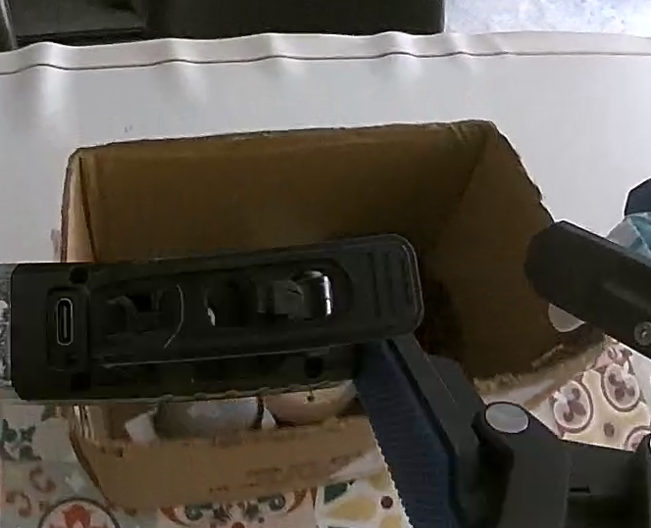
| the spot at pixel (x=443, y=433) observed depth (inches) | 3.4 |
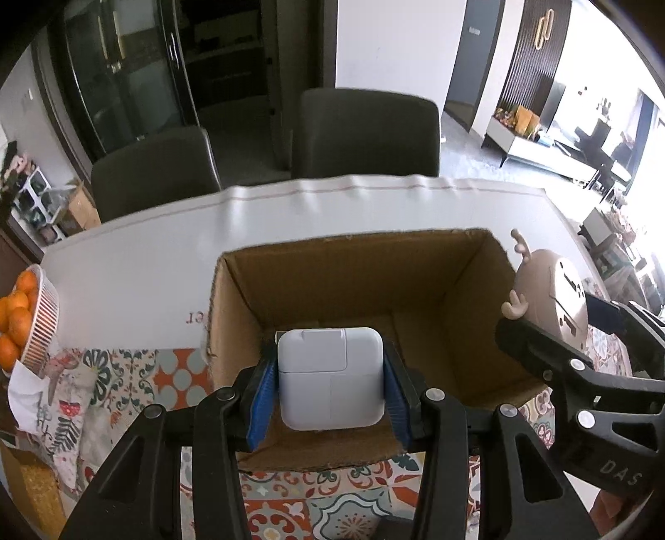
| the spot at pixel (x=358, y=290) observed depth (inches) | 9.9 |
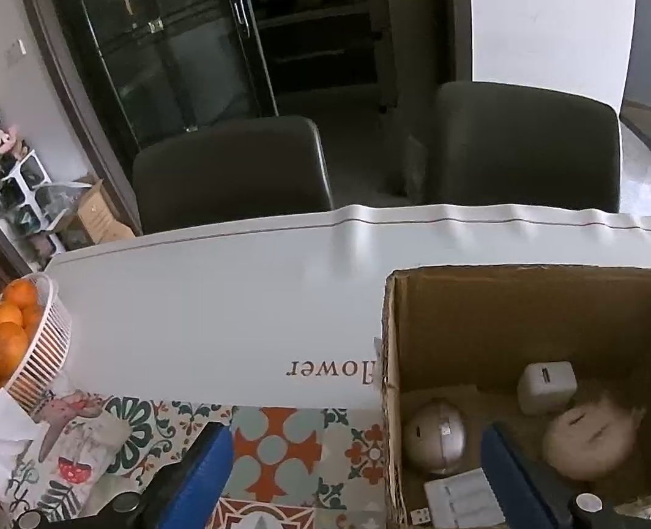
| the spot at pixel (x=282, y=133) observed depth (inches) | 21.9 |
